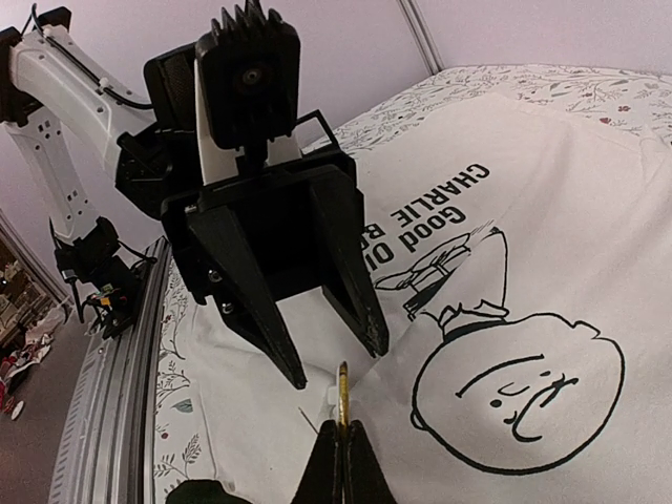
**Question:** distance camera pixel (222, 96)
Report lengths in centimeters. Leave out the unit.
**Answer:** 11.4

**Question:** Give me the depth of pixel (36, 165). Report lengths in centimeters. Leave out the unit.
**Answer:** 31.7

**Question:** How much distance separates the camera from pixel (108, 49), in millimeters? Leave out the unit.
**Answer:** 521

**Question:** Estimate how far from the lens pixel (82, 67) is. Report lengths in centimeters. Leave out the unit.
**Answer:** 23.2

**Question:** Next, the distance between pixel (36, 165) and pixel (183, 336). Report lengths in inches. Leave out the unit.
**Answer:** 11.0

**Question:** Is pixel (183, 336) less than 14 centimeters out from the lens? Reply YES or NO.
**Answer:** NO

